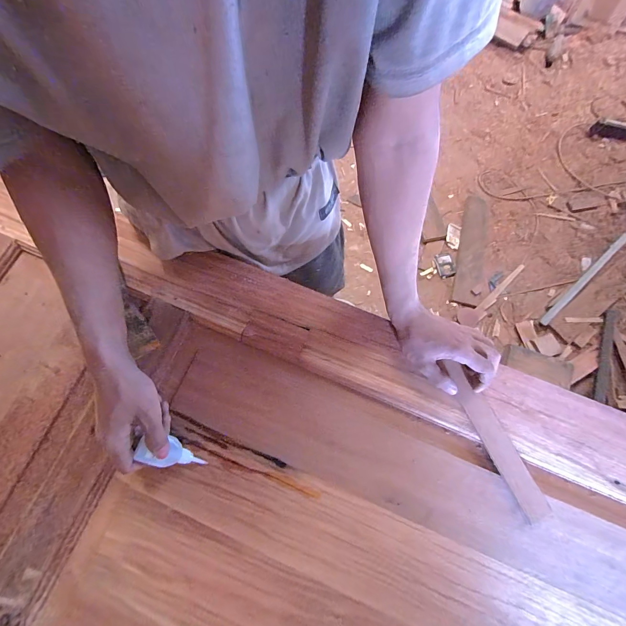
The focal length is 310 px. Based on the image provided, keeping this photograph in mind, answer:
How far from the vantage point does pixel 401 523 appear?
1.258 feet

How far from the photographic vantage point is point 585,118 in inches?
69.72

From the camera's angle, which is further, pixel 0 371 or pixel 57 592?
pixel 0 371

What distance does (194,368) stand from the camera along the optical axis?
44.3cm

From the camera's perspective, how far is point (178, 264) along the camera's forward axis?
1.559 feet

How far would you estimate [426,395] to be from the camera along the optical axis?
42.5cm

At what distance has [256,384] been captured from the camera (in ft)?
1.426

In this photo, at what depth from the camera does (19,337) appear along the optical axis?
453 millimetres

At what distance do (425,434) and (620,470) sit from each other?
0.248 meters

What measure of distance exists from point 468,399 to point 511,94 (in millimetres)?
2217

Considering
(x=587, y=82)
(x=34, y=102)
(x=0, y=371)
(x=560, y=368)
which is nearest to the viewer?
(x=34, y=102)

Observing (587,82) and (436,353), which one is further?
(587,82)

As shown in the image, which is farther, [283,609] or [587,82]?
[587,82]

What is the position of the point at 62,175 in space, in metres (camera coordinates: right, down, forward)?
(-0.255, -0.140, 0.318)

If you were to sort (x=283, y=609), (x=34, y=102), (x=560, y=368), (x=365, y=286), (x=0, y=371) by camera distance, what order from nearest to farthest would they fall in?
(x=34, y=102), (x=283, y=609), (x=0, y=371), (x=560, y=368), (x=365, y=286)

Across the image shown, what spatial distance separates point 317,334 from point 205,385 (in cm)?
17.3

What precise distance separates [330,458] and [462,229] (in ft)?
4.722

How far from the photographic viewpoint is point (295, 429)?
0.416m

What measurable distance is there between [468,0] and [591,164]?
2.100 meters

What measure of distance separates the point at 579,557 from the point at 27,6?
0.702m

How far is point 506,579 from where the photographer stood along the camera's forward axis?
376mm

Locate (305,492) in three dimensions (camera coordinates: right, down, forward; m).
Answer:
(-0.010, 0.227, 0.396)

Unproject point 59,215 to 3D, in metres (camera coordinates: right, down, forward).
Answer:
(-0.263, -0.101, 0.323)
